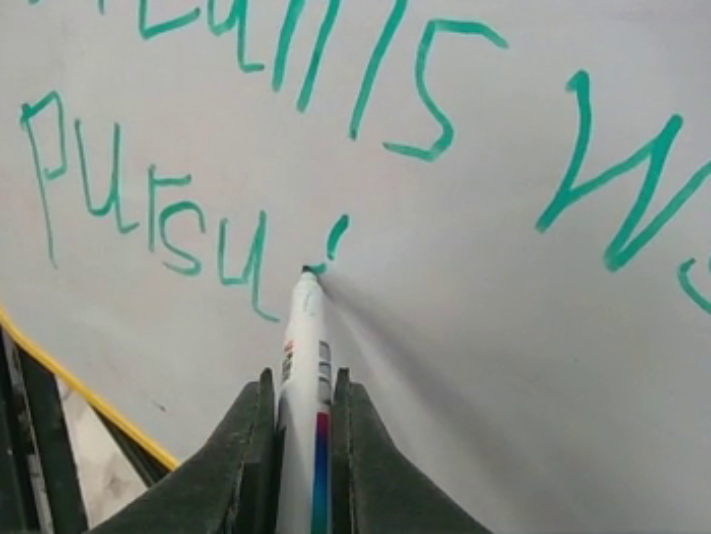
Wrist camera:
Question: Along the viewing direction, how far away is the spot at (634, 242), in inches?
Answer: 5.8

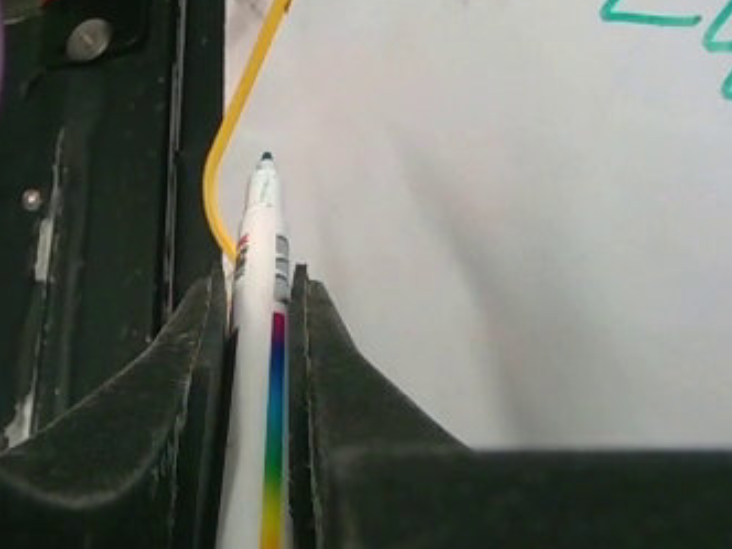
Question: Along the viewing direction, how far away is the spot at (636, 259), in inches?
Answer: 8.0

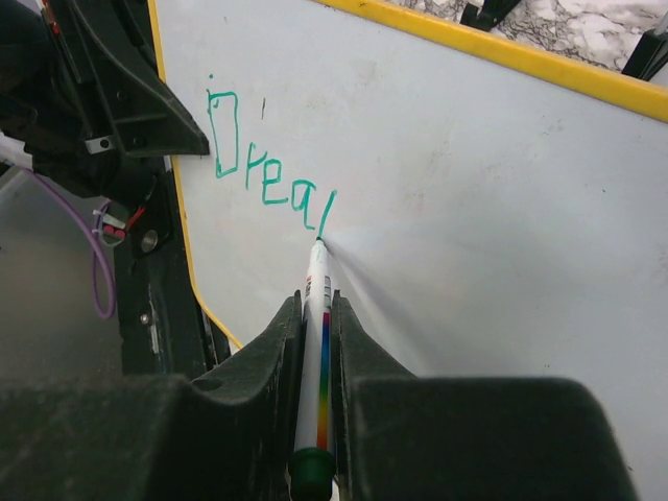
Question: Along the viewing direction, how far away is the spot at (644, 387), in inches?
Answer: 4.6

